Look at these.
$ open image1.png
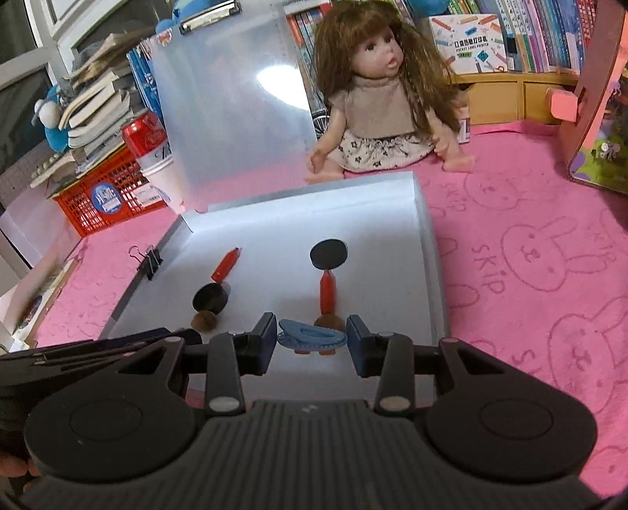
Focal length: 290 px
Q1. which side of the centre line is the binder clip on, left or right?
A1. left

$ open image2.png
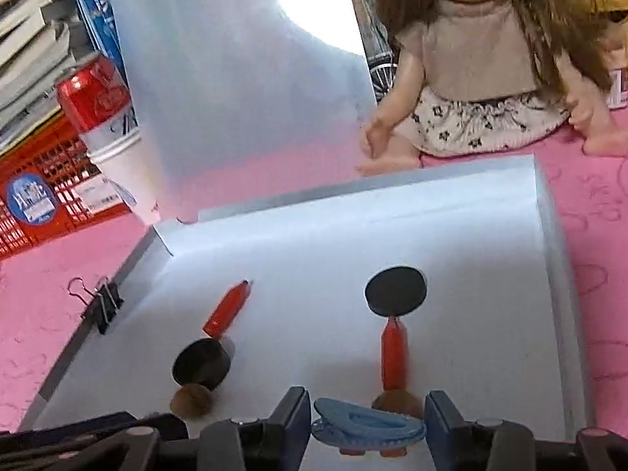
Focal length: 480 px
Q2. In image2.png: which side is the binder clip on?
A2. left

